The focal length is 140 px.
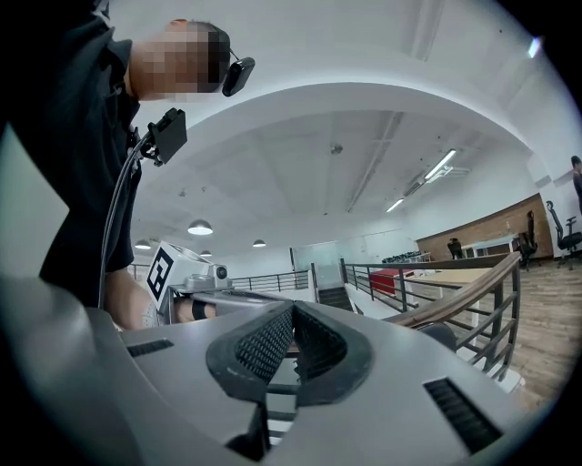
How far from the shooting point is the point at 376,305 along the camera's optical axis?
2.54m

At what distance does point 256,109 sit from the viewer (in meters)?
0.67

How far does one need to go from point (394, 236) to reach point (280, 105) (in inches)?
273.73

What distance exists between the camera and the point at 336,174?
11.560 ft

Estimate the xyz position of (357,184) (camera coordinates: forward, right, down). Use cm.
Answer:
(401.8, 203.0, -154.1)

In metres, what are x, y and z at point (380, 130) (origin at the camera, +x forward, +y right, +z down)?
(2.116, 1.742, -2.058)

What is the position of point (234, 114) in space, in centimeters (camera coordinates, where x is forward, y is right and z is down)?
(66.6, -37.8, -74.8)

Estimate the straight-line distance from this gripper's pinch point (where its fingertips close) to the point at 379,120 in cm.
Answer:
322.2

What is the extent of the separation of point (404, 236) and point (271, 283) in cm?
672.2

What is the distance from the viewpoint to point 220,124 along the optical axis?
0.71m

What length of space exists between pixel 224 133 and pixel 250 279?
653.2cm

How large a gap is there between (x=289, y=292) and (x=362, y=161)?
568.4 centimetres

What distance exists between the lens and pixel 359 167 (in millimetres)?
3285

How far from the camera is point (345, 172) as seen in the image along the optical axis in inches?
137.04

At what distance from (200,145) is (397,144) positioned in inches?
143.29

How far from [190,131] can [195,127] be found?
0.05 metres

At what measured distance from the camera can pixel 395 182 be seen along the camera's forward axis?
12.465ft

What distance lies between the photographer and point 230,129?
2.519 ft

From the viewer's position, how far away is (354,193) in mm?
4571
